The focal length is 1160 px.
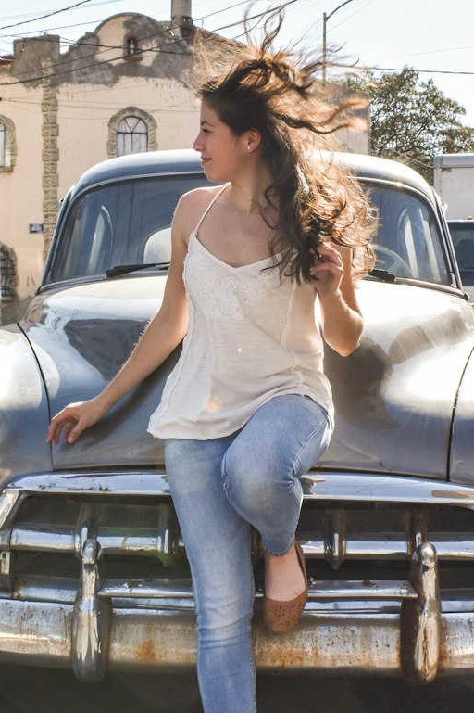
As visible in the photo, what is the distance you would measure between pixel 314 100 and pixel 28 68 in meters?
30.5

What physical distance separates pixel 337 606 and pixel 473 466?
18.7 inches

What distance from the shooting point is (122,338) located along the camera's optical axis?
131 inches

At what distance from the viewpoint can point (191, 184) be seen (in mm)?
4465

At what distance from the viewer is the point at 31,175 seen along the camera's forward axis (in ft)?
104

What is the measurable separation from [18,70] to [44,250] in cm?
504

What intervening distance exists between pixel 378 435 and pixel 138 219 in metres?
1.91

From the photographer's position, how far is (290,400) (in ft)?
8.39

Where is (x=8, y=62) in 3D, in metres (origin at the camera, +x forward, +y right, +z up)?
(32.27, -6.40, 8.23)

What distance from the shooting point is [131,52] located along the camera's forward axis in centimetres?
3183

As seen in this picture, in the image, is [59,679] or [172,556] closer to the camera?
[172,556]

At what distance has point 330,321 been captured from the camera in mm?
2758

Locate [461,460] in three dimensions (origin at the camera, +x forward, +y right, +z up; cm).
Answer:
(281, 55, -25)

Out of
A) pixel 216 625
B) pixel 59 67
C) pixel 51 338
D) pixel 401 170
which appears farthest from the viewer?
pixel 59 67

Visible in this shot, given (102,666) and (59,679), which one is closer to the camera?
(102,666)

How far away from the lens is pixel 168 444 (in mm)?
2569

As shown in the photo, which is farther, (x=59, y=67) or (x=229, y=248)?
(x=59, y=67)

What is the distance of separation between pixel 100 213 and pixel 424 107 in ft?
130

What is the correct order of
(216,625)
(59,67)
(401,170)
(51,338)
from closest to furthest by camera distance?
(216,625) → (51,338) → (401,170) → (59,67)

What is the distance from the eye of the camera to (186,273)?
8.91 ft

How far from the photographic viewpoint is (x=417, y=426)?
2.88 metres

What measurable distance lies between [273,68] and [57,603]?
1.34 metres

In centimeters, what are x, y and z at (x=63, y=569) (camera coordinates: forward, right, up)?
(290, -43, -52)
